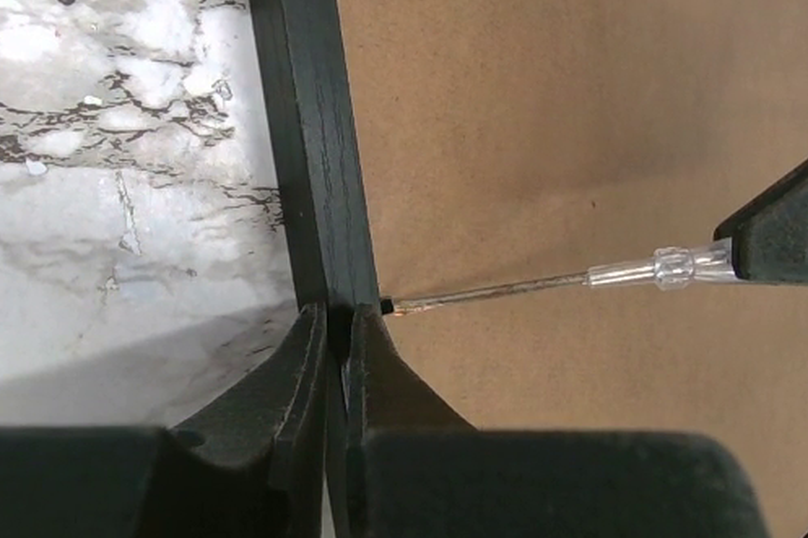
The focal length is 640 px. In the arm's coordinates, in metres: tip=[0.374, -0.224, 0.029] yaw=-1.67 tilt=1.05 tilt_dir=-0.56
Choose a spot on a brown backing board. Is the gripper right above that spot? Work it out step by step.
Brown backing board: pixel (582, 20)
Going straight down, the gripper lands at: (311, 314)
Error right in the image ≈ 0.098 m
Error up in the image ≈ 0.093 m
Image right, in the arm's axes = (cos(yaw), sin(yaw)) = (cos(-1.67), sin(-1.67)) = (-0.099, -0.995)
Image up, in the arm's axes = (-sin(yaw), cos(yaw)) = (0.995, -0.099)
Move = error right * image right + error up * image up = 0.098 * (-0.099, -0.995) + 0.093 * (0.995, -0.099) = (0.083, -0.107) m
New position = tip + move = (0.374, -0.224) + (0.083, -0.107) = (0.457, -0.331) m
Length of the move = sqrt(0.083^2 + (-0.107)^2) = 0.135 m
Lined up (within 0.02 m)? 0.135 >= 0.02, so no
